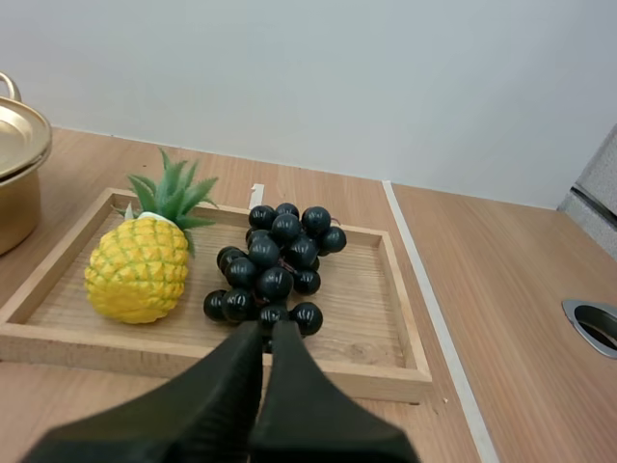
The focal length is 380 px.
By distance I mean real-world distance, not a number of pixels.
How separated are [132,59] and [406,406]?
1.405ft

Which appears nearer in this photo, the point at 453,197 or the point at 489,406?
the point at 489,406

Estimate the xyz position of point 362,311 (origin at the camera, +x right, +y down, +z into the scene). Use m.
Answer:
(0.040, 0.059, 0.290)

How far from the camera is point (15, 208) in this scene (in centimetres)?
26.4

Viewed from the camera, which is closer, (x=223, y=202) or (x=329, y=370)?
(x=329, y=370)

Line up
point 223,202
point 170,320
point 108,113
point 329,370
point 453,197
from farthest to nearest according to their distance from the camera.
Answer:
point 453,197 → point 108,113 → point 223,202 → point 170,320 → point 329,370

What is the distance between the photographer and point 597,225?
18.82 inches

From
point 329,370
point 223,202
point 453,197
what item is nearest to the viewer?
point 329,370

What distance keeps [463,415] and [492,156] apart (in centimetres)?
35.4

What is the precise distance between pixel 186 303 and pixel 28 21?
1.154ft

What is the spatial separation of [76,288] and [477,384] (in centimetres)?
28.9

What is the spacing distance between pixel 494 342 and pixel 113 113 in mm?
468

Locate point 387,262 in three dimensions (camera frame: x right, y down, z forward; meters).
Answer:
(0.066, 0.024, 0.326)

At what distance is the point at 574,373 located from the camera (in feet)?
0.956

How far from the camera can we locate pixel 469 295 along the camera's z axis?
0.343m

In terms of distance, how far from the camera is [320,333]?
26.5 cm

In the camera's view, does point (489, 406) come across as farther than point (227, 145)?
No

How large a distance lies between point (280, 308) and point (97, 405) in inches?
4.44

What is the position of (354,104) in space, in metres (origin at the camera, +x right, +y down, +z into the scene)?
(0.051, -0.154, 0.439)

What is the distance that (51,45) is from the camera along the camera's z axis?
392mm

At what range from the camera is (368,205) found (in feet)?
1.449

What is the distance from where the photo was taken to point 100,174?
15.25 inches

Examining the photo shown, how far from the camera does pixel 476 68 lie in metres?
0.418
